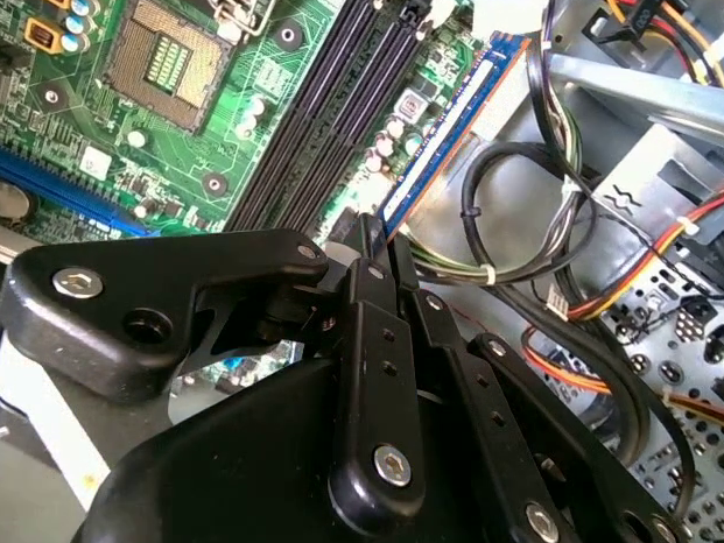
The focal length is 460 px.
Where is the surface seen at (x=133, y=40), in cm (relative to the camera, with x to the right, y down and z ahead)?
(-9.4, -9.5, 18.7)

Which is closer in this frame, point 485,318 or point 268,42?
point 268,42

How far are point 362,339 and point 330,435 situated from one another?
0.068 feet

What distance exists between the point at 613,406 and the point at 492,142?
14.5 centimetres

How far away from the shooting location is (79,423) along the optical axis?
63 millimetres

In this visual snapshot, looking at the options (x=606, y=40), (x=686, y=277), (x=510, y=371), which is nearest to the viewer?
(x=510, y=371)

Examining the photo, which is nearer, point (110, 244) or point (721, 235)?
point (110, 244)

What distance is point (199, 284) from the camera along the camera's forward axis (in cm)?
8.5

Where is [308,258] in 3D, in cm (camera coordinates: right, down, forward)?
(-1.3, -0.3, 11.2)

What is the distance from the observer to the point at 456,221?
24.8 cm

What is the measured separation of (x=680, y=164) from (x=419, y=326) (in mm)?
138

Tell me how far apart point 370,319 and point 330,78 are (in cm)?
13.5

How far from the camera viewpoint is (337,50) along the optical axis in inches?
7.46

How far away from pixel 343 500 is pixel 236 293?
0.05 meters

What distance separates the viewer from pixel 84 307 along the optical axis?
67 millimetres

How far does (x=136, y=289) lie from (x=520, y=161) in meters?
0.21

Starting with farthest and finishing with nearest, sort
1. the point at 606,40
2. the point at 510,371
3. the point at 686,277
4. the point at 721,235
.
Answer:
the point at 686,277 > the point at 721,235 > the point at 606,40 > the point at 510,371

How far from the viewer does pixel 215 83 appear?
0.20 m

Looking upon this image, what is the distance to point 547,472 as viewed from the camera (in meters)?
0.09

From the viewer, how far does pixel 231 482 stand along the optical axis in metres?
0.06

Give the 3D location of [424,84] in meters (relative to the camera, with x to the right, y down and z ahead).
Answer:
(0.027, -0.081, 0.201)

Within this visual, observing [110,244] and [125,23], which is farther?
[125,23]

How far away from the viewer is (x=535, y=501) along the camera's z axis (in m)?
0.07
